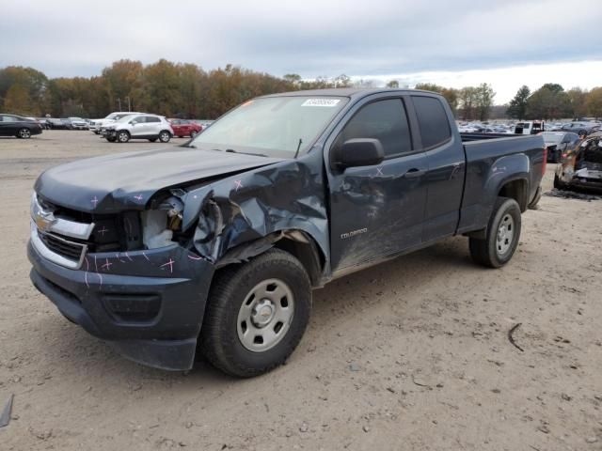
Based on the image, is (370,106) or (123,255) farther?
(370,106)

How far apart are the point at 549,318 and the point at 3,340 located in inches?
177

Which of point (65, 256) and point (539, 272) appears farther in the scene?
point (539, 272)

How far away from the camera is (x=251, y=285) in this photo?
2971mm

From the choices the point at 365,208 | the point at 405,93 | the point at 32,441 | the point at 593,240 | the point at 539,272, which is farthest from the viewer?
the point at 593,240

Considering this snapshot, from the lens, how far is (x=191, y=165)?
319 centimetres

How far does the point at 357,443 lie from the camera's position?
2596 millimetres

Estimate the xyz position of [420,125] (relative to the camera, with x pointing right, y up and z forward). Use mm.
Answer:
(1112, 929, 4402)

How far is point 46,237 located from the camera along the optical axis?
3.09m

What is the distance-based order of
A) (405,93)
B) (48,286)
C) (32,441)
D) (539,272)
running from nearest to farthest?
(32,441) → (48,286) → (405,93) → (539,272)

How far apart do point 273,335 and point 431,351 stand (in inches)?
48.9

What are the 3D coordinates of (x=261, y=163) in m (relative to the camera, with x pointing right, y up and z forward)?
(-0.26, 0.42, 3.20)

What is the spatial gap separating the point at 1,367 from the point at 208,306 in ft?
5.29

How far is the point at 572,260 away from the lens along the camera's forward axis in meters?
5.88

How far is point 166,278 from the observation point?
265cm

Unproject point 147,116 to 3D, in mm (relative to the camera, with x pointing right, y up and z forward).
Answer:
(-9081, 6415, 28031)

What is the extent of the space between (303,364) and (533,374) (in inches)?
63.0

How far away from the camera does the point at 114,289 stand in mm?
2664

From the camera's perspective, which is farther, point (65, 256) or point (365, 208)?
point (365, 208)

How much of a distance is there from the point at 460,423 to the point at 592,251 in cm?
468

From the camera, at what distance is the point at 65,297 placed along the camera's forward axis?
114 inches

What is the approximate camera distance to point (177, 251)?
8.68 feet

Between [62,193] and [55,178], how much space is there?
0.33 metres
